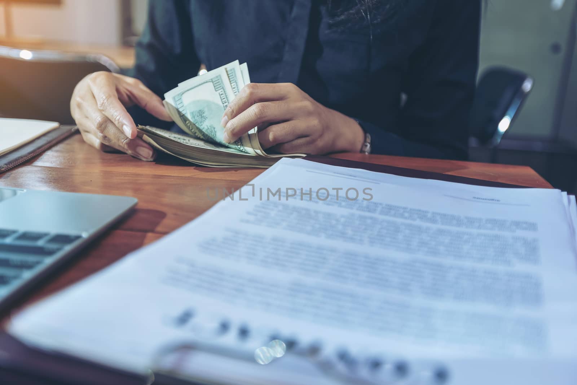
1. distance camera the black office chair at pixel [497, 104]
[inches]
51.9
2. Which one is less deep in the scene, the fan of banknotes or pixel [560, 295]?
pixel [560, 295]
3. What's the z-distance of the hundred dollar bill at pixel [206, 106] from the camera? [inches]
21.8
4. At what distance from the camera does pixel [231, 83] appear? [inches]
21.8
